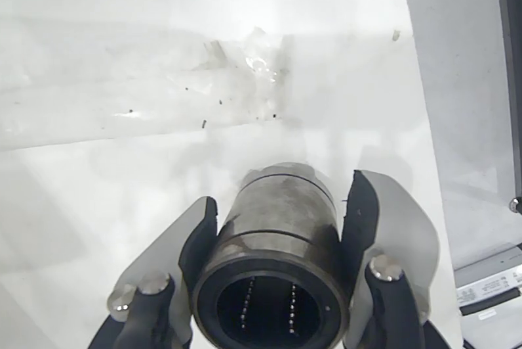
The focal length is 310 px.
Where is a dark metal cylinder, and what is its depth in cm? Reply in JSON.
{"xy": [269, 299], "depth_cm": 10.5}
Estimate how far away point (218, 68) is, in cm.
14.0
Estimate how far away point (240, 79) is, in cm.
14.2
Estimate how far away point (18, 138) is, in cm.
17.7
